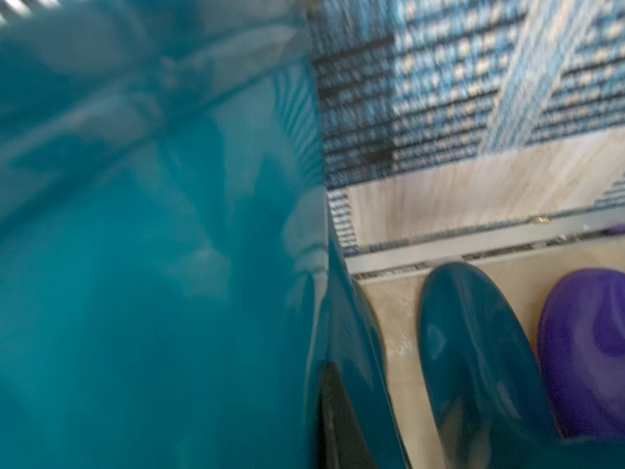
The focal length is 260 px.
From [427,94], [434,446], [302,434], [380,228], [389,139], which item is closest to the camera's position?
[302,434]

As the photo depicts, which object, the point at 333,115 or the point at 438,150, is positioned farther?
the point at 438,150

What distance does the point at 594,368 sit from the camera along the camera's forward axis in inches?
7.84

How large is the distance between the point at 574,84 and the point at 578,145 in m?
0.071

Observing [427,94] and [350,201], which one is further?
[350,201]

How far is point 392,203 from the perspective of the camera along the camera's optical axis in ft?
0.876

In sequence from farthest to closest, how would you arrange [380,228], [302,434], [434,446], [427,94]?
[380,228] → [434,446] → [427,94] → [302,434]

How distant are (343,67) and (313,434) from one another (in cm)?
16.6

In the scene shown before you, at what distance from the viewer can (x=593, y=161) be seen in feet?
0.763

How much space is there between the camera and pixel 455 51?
0.152m

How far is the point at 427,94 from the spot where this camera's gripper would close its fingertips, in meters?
0.174

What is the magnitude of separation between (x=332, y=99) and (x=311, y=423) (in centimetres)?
16.3

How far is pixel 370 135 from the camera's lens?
0.645 feet

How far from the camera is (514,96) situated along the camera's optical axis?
0.178 m

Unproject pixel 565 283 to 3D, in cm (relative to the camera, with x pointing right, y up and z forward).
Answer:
(22.4, -4.1, 23.3)

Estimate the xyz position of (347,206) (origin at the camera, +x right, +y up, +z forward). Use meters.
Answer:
(0.035, 0.027, 0.265)

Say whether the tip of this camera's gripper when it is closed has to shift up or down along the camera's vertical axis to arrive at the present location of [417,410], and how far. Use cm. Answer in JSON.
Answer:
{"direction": "down", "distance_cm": 10.1}

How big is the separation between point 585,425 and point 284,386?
25.3cm

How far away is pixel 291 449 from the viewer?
61 millimetres

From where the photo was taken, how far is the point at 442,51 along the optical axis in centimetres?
15.2

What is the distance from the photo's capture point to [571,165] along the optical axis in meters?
0.236

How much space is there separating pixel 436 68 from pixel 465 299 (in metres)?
0.170

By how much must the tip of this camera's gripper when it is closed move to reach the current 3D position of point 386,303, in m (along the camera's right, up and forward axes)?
(0.082, -0.022, 0.198)

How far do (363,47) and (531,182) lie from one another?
21.7cm

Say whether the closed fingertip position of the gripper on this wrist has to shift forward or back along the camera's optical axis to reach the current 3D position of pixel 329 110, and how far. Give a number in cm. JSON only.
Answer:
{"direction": "forward", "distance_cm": 8.1}

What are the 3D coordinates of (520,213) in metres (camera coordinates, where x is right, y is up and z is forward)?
(0.234, 0.022, 0.295)

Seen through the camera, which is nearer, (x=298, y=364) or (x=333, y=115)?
(x=298, y=364)
